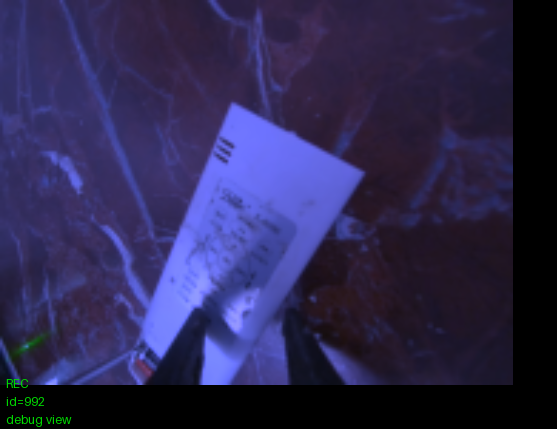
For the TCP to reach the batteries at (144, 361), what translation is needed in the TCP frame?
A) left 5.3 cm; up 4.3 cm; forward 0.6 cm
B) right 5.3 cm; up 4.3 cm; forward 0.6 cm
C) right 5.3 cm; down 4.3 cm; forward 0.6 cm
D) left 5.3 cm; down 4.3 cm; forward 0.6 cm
D
